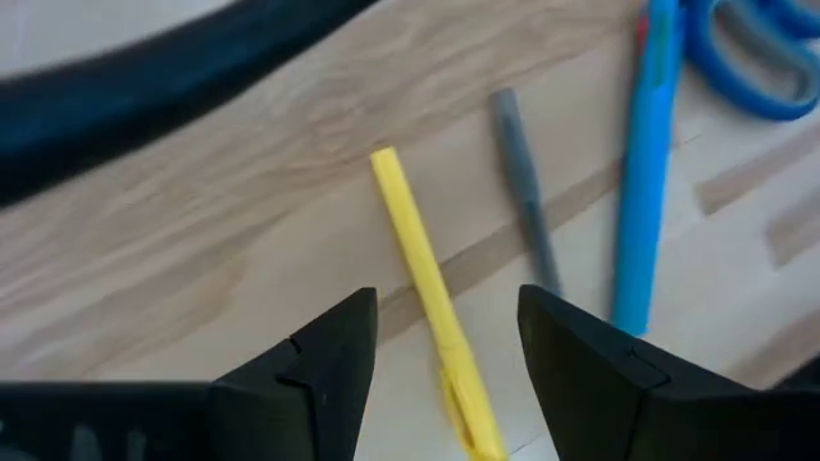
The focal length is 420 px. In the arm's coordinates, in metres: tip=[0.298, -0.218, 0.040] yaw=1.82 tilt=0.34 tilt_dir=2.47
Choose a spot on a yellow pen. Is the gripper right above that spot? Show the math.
Yellow pen: pixel (422, 275)
Where the gripper would land: (409, 270)
Offset right in the picture ≈ 0.005 m
Offset up in the picture ≈ -0.001 m
Picture right, in the arm's axes = (cos(yaw), sin(yaw)) = (cos(1.82), sin(1.82)) = (-0.247, 0.969)
Picture up, in the arm's axes = (-sin(yaw), cos(yaw)) = (-0.969, -0.247)
Move = offset right × picture right + offset up × picture up = 0.005 × (-0.247, 0.969) + (-0.001) × (-0.969, -0.247) = (0.000, 0.005) m
Goal = tip + move = (0.298, -0.218) + (0.000, 0.005) = (0.298, -0.213) m
Distance to move = √(0.000² + 0.005²) = 0.005 m
Lined up (within 0.02 m)? 0.005 < 0.02, so yes
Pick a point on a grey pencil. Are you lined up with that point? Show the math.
Grey pencil: pixel (522, 205)
Where the gripper would land: (409, 270)
Offset right in the picture ≈ 0.046 m
Offset up in the picture ≈ 0.022 m
Picture right, in the arm's axes = (cos(yaw), sin(yaw)) = (cos(1.82), sin(1.82)) = (-0.247, 0.969)
Picture up, in the arm's axes = (-sin(yaw), cos(yaw)) = (-0.969, -0.247)
Move = offset right × picture right + offset up × picture up = 0.046 × (-0.247, 0.969) + 0.022 × (-0.969, -0.247) = (-0.033, 0.039) m
Goal = tip + move = (0.298, -0.218) + (-0.033, 0.039) = (0.265, -0.179) m
Distance to move = √((-0.033)² + 0.039²) = 0.051 m
Lined up (within 0.02 m)? 0.051 ≥ 0.02, so no
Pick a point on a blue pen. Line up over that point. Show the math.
Blue pen: pixel (641, 167)
Where the gripper would land: (409, 270)
Offset right in the picture ≈ 0.091 m
Offset up in the picture ≈ 0.037 m
Picture right, in the arm's axes = (cos(yaw), sin(yaw)) = (cos(1.82), sin(1.82)) = (-0.247, 0.969)
Picture up, in the arm's axes = (-sin(yaw), cos(yaw)) = (-0.969, -0.247)
Move = offset right × picture right + offset up × picture up = 0.091 × (-0.247, 0.969) + 0.037 × (-0.969, -0.247) = (-0.058, 0.079) m
Goal = tip + move = (0.298, -0.218) + (-0.058, 0.079) = (0.240, -0.139) m
Distance to move = √((-0.058)² + 0.079²) = 0.098 m
Lined up to begin with (within 0.02 m)? 0.098 ≥ 0.02, so no
